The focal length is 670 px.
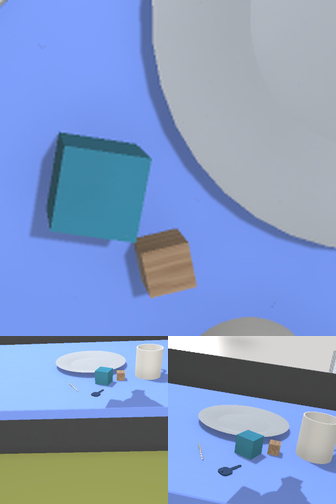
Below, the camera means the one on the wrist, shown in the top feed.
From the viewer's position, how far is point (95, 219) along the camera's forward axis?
0.324 meters

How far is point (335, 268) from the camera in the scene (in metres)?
0.405

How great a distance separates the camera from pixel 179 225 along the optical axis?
0.379 metres

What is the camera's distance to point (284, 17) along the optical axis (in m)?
0.364

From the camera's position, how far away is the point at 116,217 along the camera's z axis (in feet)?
1.069
